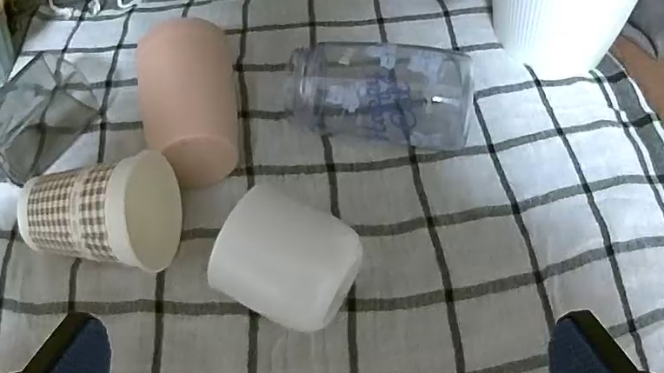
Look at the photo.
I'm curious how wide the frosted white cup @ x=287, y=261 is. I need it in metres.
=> 0.069 m.
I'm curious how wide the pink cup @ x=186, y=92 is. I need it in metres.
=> 0.066 m.
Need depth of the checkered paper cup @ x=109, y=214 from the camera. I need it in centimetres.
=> 27.6 cm.
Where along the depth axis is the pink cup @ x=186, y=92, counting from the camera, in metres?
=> 0.339 m.
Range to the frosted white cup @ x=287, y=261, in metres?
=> 0.262 m.
